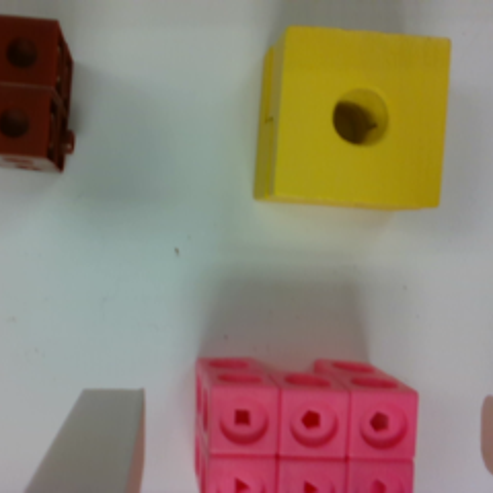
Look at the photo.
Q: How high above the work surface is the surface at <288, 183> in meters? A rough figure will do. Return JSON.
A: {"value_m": 0.03}
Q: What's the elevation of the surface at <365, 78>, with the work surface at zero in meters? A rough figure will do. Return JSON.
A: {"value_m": 0.03}
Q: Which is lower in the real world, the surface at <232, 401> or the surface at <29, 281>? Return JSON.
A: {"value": "surface at <29, 281>"}
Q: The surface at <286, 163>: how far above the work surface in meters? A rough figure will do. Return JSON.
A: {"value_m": 0.03}
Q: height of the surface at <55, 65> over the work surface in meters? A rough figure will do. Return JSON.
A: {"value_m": 0.04}
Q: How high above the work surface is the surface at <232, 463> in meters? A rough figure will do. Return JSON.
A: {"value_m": 0.04}
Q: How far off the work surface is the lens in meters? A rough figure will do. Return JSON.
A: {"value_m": 0.21}
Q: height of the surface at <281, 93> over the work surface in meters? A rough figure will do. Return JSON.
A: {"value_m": 0.03}
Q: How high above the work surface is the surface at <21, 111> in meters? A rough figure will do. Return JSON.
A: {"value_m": 0.04}
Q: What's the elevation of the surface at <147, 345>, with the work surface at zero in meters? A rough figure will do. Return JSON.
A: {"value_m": 0.00}
